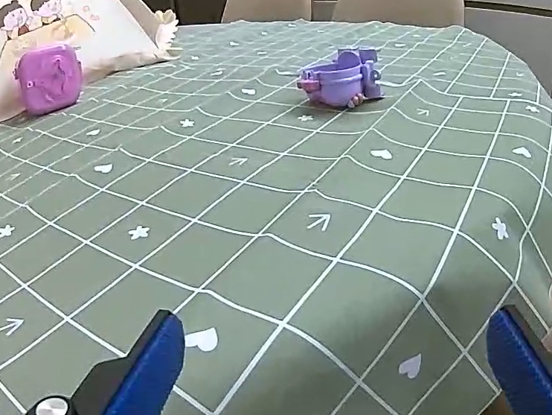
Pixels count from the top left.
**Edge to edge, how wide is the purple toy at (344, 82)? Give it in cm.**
Around 7.7 cm across.

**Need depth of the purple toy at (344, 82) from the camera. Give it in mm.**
Roughly 401 mm from the viewpoint.

